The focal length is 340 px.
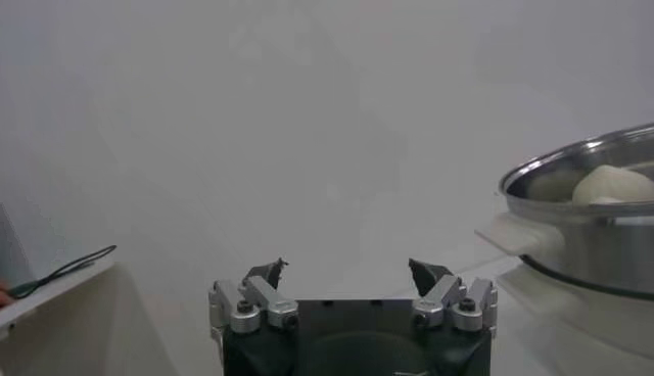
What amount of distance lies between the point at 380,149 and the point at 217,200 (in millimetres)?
341

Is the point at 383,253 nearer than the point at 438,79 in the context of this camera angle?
No

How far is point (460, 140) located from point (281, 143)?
13.75 inches

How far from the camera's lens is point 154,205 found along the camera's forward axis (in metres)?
0.677

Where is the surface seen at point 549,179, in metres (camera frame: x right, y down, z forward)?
(0.277, -0.013, 0.418)

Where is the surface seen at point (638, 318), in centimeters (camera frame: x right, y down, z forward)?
(23.6, 9.8, 25.4)

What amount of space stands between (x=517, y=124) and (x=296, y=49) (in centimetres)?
44.9

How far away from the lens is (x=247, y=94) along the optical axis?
25.17 inches

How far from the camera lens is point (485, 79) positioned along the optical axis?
0.636 metres

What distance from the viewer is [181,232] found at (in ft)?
2.252

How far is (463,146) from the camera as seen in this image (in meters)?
0.657

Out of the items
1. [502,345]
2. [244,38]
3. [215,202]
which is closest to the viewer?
[502,345]

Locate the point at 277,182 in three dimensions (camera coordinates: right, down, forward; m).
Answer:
(-0.101, -0.014, 0.668)

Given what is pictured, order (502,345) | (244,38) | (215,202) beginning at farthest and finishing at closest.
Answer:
1. (215,202)
2. (244,38)
3. (502,345)

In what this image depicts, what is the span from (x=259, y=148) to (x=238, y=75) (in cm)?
14.3

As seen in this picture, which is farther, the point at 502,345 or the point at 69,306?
the point at 69,306

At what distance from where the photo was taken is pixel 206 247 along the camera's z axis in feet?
2.270

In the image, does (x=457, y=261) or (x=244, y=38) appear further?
(x=457, y=261)

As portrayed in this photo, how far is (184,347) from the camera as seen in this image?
736 millimetres

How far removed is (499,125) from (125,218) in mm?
771

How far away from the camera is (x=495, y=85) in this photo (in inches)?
25.13

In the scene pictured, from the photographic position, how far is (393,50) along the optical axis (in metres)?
0.627

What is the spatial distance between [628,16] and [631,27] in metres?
0.019
